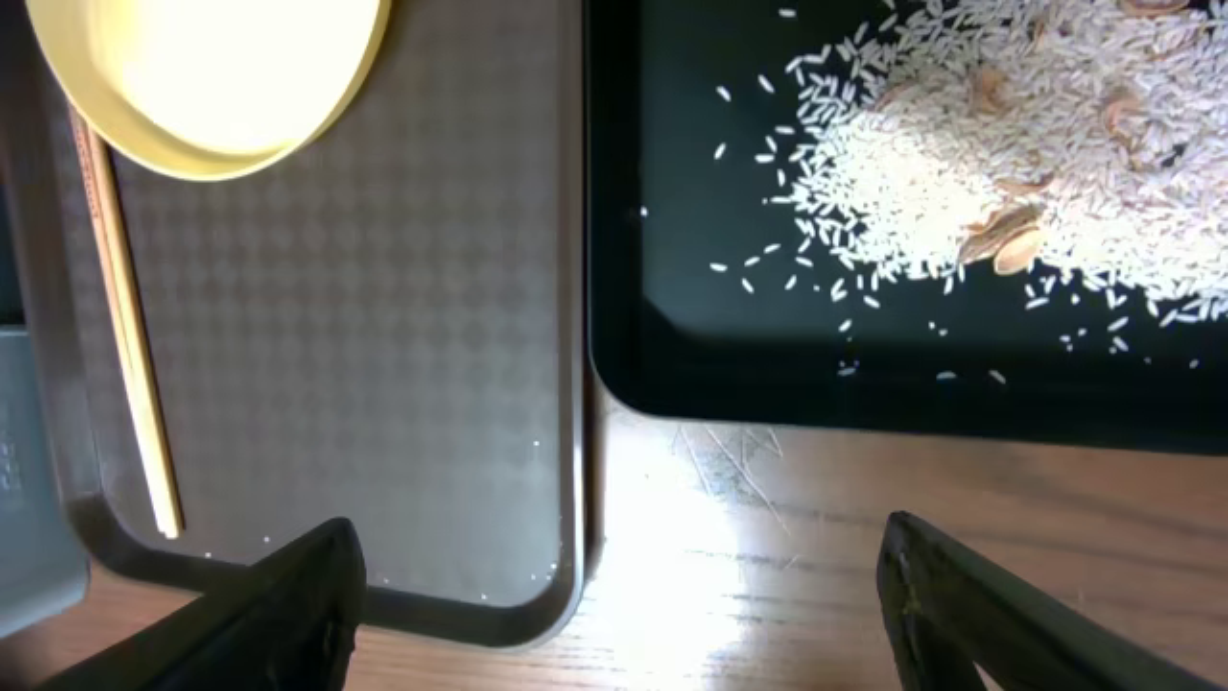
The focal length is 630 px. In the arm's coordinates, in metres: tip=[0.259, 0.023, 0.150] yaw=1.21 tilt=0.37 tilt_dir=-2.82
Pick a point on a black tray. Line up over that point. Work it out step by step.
Black tray: at (710, 352)
Going straight down, the gripper lands at: (705, 376)
Offset right in the picture: about 0.001 m
Offset up in the picture: about 0.009 m
Picture right, in the arm's axes = (cos(yaw), sin(yaw)) = (cos(1.21), sin(1.21)) = (0.353, 0.936)
Picture up, in the arm's axes = (-sin(yaw), cos(yaw)) = (-0.936, 0.353)
Move = offset right * picture right + offset up * picture up = 0.001 * (0.353, 0.936) + 0.009 * (-0.936, 0.353) = (-0.008, 0.004) m
Target = tip + move = (0.259, 0.023) + (-0.008, 0.004) = (0.251, 0.027) m
Length of the move = sqrt((-0.008)^2 + 0.004^2) = 0.009 m
Lined up to begin with (within 0.02 m)? 0.009 < 0.02, so yes
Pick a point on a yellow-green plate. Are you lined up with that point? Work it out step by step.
Yellow-green plate: at (206, 83)
Going straight down, the gripper lands at: (705, 376)
Offset right in the picture: about -0.230 m
Offset up in the picture: about 0.124 m
Picture right, in the arm's axes = (cos(yaw), sin(yaw)) = (cos(1.21), sin(1.21)) = (0.353, 0.936)
Picture up, in the arm's axes = (-sin(yaw), cos(yaw)) = (-0.936, 0.353)
Move = offset right * picture right + offset up * picture up = -0.230 * (0.353, 0.936) + 0.124 * (-0.936, 0.353) = (-0.197, -0.172) m
Target = tip + move = (0.259, 0.023) + (-0.197, -0.172) = (0.062, -0.149) m
Length of the move = sqrt((-0.197)^2 + (-0.172)^2) = 0.262 m
Lined up (within 0.02 m)? 0.262 >= 0.02, so no
